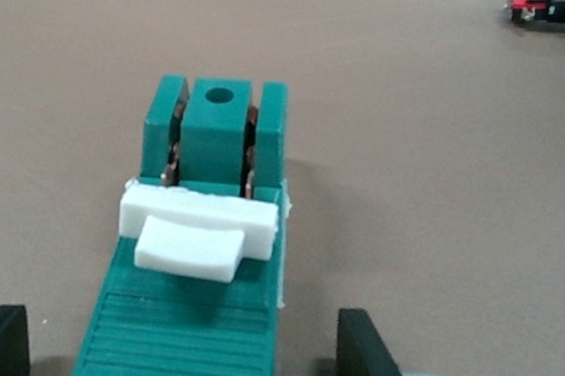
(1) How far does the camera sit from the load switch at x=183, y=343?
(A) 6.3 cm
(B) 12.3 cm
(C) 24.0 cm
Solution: B
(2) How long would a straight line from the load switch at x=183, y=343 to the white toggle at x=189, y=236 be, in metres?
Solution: 0.024 m
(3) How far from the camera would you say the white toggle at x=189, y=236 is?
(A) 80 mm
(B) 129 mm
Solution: B
